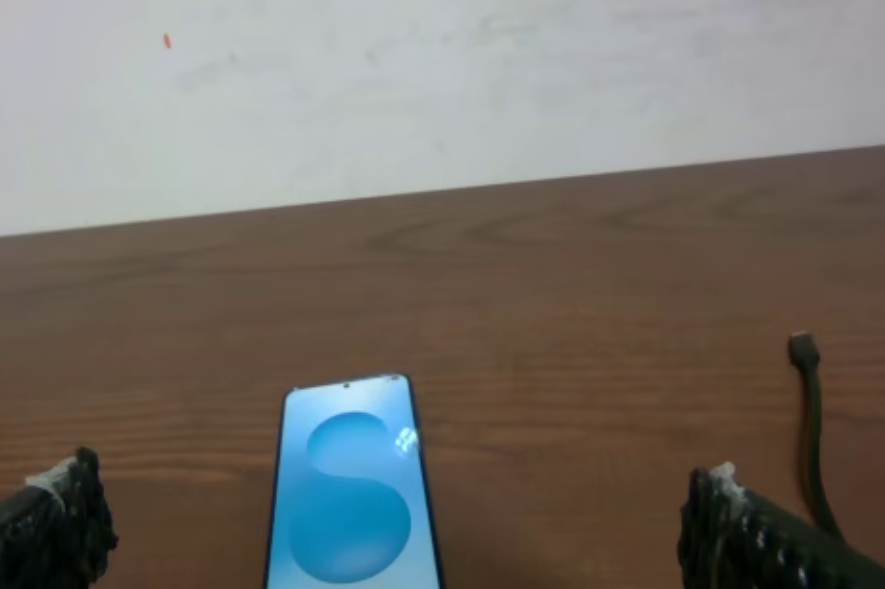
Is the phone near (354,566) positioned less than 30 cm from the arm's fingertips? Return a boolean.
true
